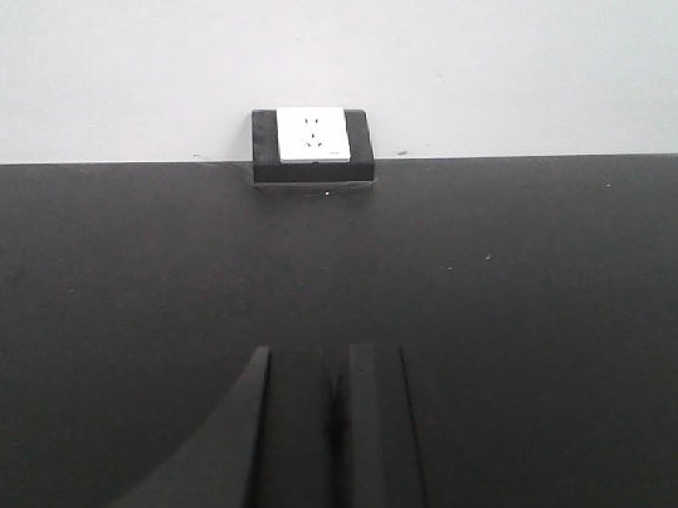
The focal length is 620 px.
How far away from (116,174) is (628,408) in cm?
59.9

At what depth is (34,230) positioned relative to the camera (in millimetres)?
595

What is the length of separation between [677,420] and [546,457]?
3.68 inches

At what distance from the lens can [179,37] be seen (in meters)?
0.73

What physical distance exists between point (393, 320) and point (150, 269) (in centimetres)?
21.3

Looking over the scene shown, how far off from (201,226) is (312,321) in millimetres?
204

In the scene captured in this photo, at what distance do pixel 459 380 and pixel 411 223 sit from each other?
0.846 ft

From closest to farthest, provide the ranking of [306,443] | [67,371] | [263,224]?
[306,443] < [67,371] < [263,224]

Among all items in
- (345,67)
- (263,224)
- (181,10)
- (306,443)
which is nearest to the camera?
(306,443)

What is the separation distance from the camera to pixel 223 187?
71.6cm

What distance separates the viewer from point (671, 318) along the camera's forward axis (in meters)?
0.49

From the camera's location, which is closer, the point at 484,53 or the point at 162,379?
the point at 162,379

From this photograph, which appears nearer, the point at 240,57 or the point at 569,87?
the point at 240,57

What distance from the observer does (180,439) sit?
1.161 ft

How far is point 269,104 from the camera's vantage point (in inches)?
30.73

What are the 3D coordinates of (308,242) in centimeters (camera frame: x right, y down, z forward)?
(-2.9, -1.1, 59.1)

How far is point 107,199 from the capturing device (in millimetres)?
672

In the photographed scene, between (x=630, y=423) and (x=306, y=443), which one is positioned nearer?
(x=306, y=443)

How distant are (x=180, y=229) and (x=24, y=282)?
15.0cm

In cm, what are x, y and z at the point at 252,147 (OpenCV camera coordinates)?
(-10.4, -12.8, 74.3)

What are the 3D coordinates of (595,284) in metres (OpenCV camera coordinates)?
(0.216, 0.026, 0.530)

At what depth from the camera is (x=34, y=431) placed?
1.166 ft

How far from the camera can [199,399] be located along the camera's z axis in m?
0.38
